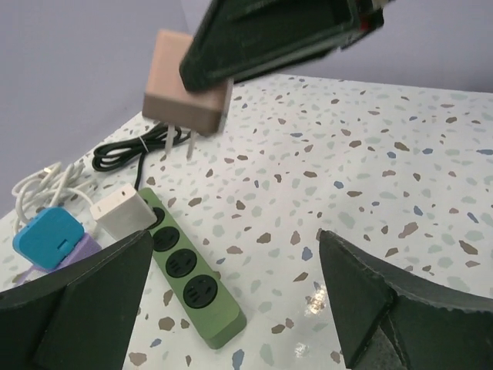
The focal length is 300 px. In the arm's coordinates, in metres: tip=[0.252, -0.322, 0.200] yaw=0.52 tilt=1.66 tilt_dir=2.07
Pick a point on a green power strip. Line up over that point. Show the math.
Green power strip: at (193, 277)
Where the gripper would land: (280, 361)
Offset right in the image ≈ -0.083 m
Offset up in the image ≈ 0.076 m
Image right, in the arm's axes = (cos(yaw), sin(yaw)) = (cos(0.52), sin(0.52)) = (0.868, 0.497)
Image up, in the arm's axes = (-sin(yaw), cos(yaw)) = (-0.497, 0.868)
Move = offset right × image right + offset up × image up = -0.083 × (0.868, 0.497) + 0.076 × (-0.497, 0.868) = (-0.110, 0.025) m
Goal = tip + move = (0.252, -0.322) + (-0.110, 0.025) = (0.142, -0.297) m
Distance to move = √((-0.110)² + 0.025²) = 0.113 m
Already lined up (within 0.02 m)? 0.113 ≥ 0.02, so no
